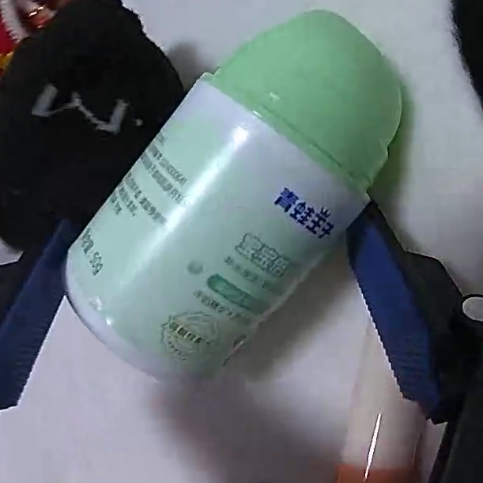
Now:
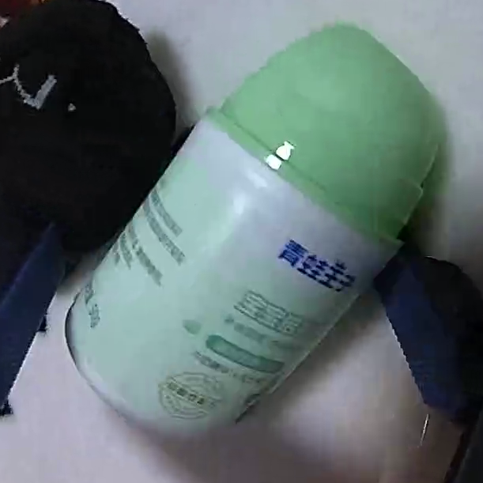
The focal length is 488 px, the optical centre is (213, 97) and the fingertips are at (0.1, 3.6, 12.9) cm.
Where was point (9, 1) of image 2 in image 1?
out of view
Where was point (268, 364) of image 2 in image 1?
[258, 305]
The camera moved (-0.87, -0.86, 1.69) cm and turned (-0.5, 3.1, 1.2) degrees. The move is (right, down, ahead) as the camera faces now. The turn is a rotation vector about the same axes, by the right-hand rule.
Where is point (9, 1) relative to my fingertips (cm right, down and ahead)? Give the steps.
Same point in image 1: out of view, so can't triangulate
Estimated depth ≈ 14.4 cm
Right of the camera ≈ -6.5 cm
Down from the camera ≈ -3.1 cm
Offset = (right, down, depth) - fingertips = (-6.5, -3.1, 14.4) - (0.1, 3.6, 12.9) = (-6.6, -6.7, 1.5) cm
Between the fingers? no
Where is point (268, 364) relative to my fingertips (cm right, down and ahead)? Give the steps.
Same point in image 1: (258, 305)
Lens distortion: too large to triangulate
Estimated depth ≈ 8.1 cm
Right of the camera ≈ 1.0 cm
Down from the camera ≈ 5.0 cm
Offset = (right, down, depth) - fingertips = (1.0, 5.0, 8.1) - (0.1, 3.6, 12.9) = (0.9, 1.4, -4.8) cm
Between the fingers? no
